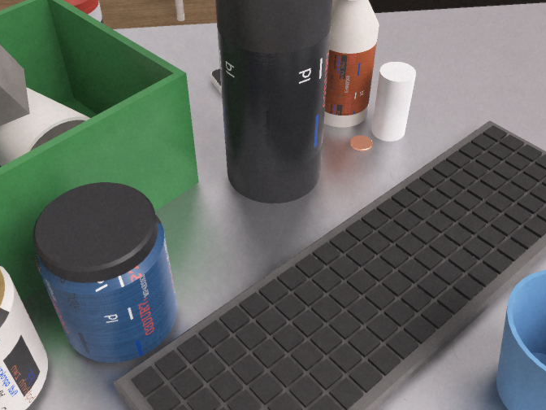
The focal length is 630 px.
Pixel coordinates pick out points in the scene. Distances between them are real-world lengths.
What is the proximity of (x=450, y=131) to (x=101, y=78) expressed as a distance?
1.141 ft

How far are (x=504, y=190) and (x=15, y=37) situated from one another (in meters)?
0.469

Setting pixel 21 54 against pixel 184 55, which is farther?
pixel 184 55

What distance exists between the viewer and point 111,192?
42.6 cm

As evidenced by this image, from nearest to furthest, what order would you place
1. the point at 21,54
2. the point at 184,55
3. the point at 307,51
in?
the point at 307,51, the point at 21,54, the point at 184,55

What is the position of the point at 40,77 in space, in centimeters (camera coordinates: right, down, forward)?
(-23.4, -12.8, 63.2)

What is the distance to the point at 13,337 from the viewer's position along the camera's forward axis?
388mm

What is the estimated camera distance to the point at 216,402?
417mm

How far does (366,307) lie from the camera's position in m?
0.470

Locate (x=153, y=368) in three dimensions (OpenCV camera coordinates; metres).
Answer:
(-0.083, 0.114, 0.437)

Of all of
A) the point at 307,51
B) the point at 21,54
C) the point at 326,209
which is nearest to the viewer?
the point at 307,51

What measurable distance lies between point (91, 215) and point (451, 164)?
1.087 feet

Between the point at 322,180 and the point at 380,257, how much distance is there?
0.373 feet

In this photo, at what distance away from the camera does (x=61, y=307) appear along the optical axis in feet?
1.356

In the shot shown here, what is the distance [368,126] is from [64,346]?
0.361 meters

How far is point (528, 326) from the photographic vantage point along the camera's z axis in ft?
1.447

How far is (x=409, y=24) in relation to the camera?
0.786 metres

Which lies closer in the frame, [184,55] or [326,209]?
[326,209]

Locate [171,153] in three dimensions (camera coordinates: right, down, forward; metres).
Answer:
(-0.087, -0.044, 0.538)

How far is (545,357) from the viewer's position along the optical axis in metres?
0.456

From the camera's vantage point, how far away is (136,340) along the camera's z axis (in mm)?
438

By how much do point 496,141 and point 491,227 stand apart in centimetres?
11.7
